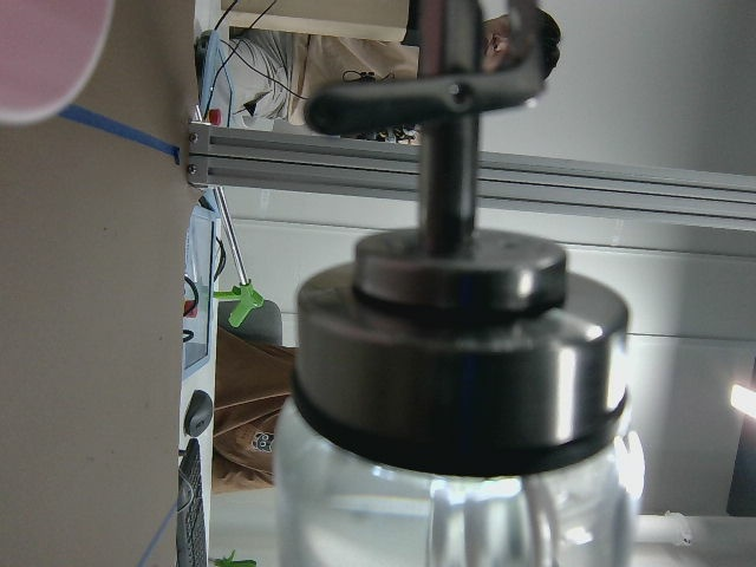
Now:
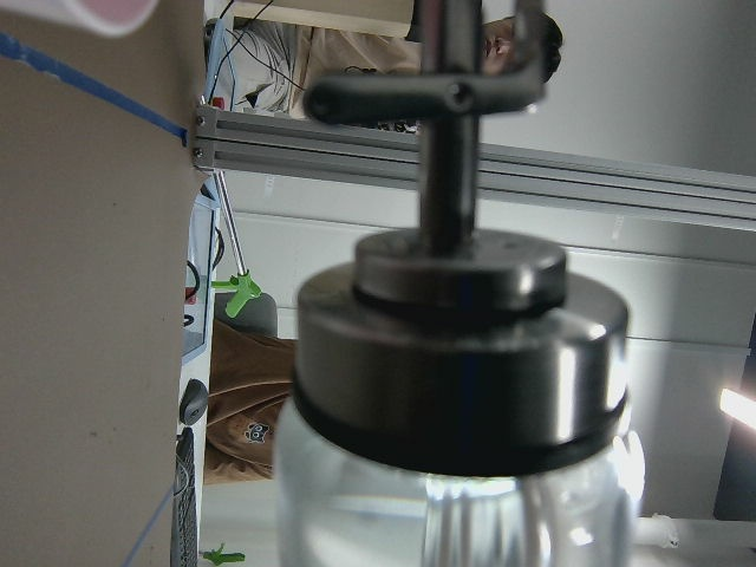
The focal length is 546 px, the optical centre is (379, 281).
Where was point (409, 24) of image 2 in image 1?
[405, 28]
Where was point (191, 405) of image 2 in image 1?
[197, 416]
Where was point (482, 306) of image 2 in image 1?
moved
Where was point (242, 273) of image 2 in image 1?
[244, 283]
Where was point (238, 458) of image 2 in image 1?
[245, 467]
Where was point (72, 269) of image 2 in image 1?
[62, 297]
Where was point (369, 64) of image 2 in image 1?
[367, 68]
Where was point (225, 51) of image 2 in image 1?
[220, 62]
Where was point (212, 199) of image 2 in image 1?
[211, 210]
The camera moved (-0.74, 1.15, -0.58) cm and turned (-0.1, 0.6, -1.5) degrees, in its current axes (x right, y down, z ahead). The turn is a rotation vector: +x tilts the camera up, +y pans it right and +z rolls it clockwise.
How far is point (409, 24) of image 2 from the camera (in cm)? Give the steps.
Match in image 1: (405, 28)
Lens distortion: small
Corrected for the turn = (405, 28) rotated by (0.1, -0.6, 1.5) degrees = (406, 28)
Disparity in y = 28 - 24 = 4 px, too small to triangulate
Estimated depth ≈ 120.1 cm
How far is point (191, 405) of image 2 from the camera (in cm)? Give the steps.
Match in image 1: (197, 416)
Lens distortion: small
Corrected for the turn = (197, 416) rotated by (0.1, -0.6, 1.5) degrees = (187, 411)
Disparity in y = 411 - 405 = 6 px, too small to triangulate
Estimated depth ≈ 108.5 cm
